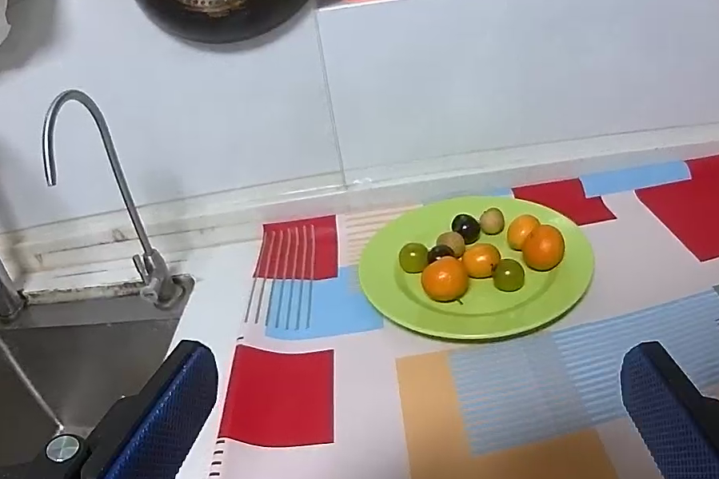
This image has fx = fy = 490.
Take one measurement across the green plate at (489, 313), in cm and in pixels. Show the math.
True size ≈ 21.7 cm
Opposite edges: (359, 273), (594, 263)
Size in pixels = sqrt((594 - 359)^2 + (273 - 263)^2) = 235 px
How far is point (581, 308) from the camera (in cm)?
40.2
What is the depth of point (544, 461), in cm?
27.8
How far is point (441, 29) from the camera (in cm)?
49.2
